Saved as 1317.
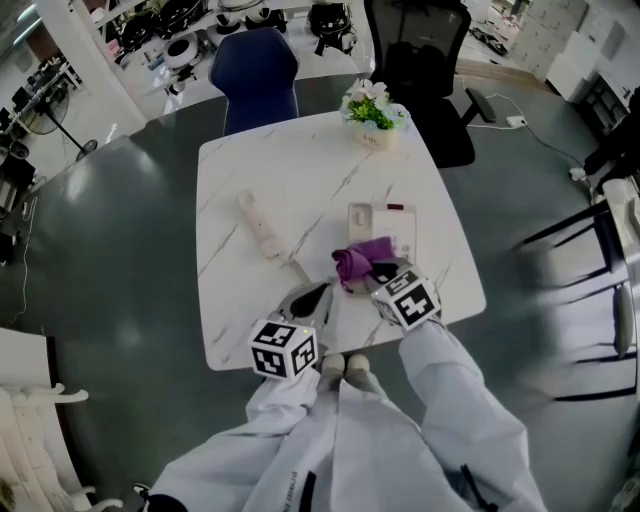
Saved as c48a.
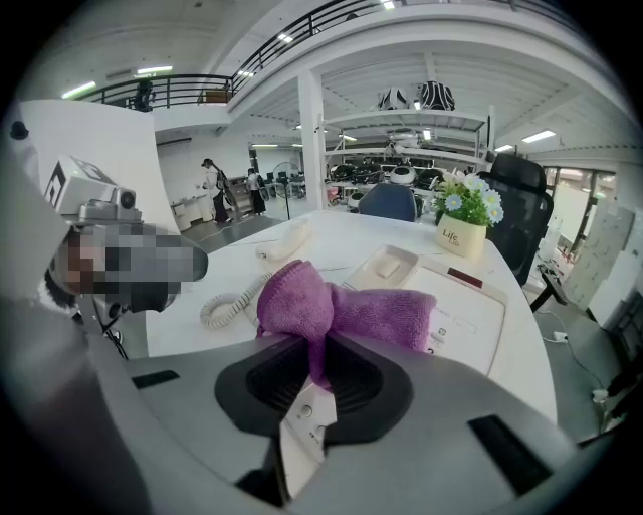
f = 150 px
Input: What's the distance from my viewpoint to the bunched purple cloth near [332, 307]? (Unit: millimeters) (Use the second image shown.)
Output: 108 mm
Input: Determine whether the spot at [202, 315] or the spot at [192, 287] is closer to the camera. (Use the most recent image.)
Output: the spot at [202, 315]
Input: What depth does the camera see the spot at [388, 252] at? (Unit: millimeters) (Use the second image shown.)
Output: 190 mm
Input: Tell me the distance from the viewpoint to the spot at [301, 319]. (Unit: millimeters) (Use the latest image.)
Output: 98 mm
